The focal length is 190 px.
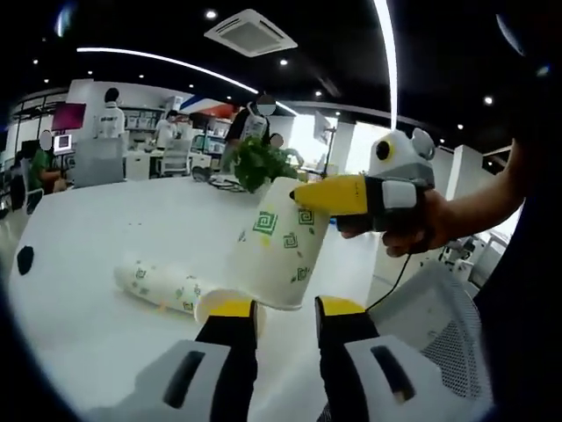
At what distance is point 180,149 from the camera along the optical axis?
8.478ft

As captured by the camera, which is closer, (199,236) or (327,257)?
(199,236)

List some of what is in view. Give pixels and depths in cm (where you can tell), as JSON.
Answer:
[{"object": "green-patterned paper cup", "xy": [279, 246], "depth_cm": 11.5}, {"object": "white worktop", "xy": [97, 237]}]

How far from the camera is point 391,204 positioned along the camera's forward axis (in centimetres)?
12.1

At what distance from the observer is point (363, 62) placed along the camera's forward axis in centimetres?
237.0

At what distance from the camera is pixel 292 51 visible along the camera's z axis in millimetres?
2550

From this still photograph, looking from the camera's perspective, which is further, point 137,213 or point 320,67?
point 320,67

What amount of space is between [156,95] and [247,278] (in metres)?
5.852

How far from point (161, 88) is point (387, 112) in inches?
246.58

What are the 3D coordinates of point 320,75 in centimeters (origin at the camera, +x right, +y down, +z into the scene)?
(78.1, -306.7, 335.3)

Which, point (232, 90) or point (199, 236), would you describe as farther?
point (232, 90)

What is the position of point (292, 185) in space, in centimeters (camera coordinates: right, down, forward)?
(0.5, -1.7, 12.5)

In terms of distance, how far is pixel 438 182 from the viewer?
12.967 feet

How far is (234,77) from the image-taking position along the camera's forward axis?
145.23 inches

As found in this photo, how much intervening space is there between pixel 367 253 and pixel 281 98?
5836mm

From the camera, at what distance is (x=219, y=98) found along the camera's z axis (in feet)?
16.657

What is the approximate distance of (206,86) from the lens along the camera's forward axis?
441.3cm

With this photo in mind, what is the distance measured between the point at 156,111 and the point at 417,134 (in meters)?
5.740
